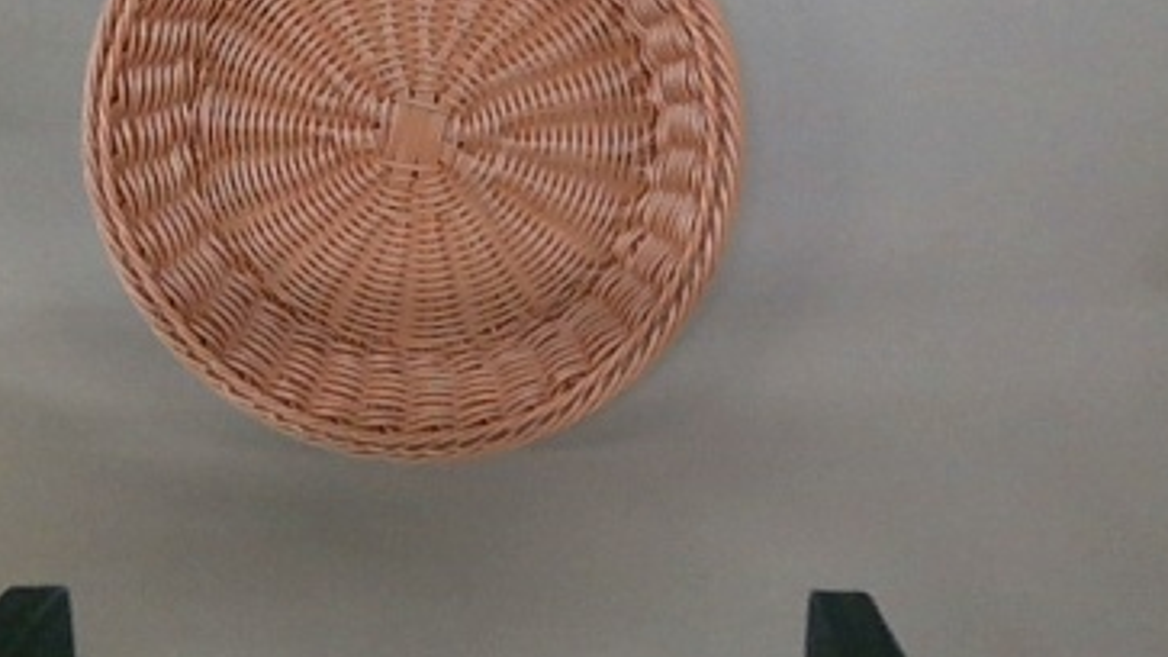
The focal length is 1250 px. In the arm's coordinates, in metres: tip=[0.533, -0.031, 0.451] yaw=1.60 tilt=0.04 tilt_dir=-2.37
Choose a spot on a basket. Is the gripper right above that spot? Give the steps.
Basket: pixel (416, 98)
Spot straight below the gripper: (540, 197)
Offset right in the picture ≈ -0.058 m
Offset up in the picture ≈ 0.048 m
Picture right, in the arm's axes = (cos(yaw), sin(yaw)) = (cos(1.60), sin(1.60)) = (-0.029, 1.000)
Picture up, in the arm's axes = (-sin(yaw), cos(yaw)) = (-1.000, -0.029)
Move = offset right * picture right + offset up * picture up = -0.058 * (-0.029, 1.000) + 0.048 * (-1.000, -0.029) = (-0.046, -0.059) m
New position = tip + move = (0.533, -0.031) + (-0.046, -0.059) = (0.487, -0.090) m
Distance to move = sqrt((-0.046)^2 + (-0.059)^2) = 0.075 m
Lined up (within 0.02 m)? 0.075 >= 0.02, so no
